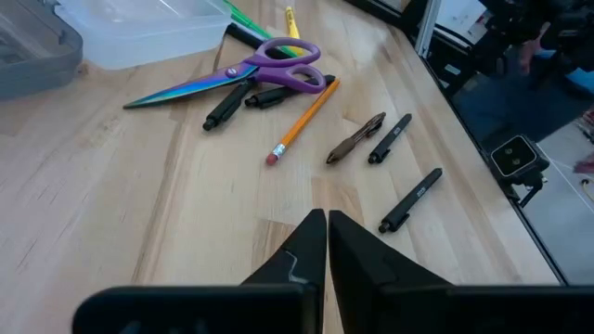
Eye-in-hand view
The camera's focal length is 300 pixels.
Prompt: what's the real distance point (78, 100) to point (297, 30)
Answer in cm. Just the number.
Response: 30.4

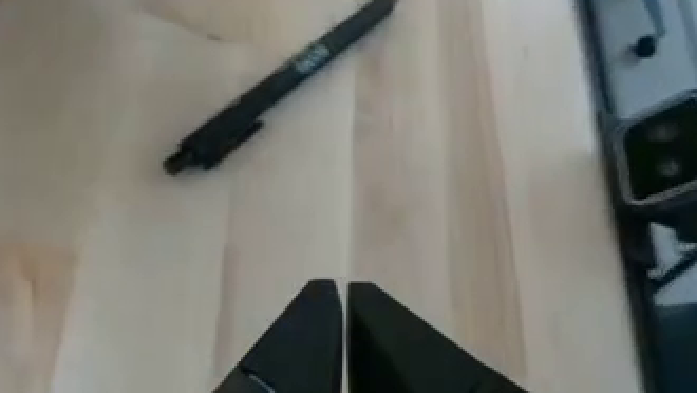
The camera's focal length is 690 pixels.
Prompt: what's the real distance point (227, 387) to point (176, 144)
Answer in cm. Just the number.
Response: 16.1

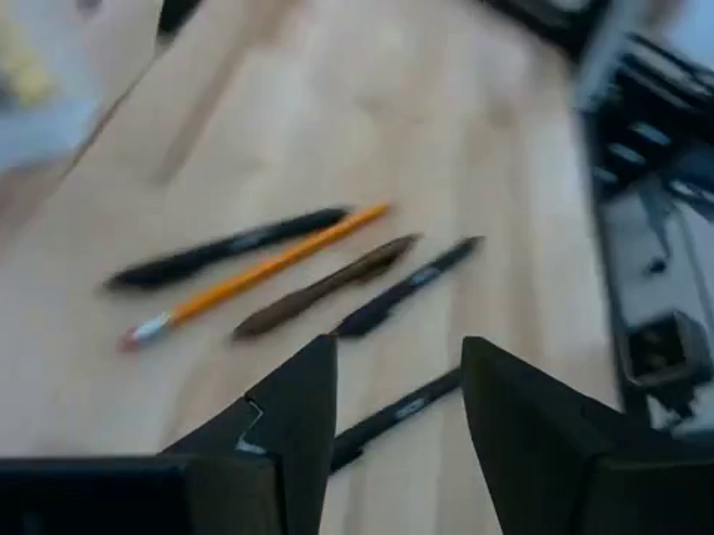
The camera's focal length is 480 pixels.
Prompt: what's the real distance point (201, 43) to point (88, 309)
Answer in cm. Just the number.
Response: 20.5

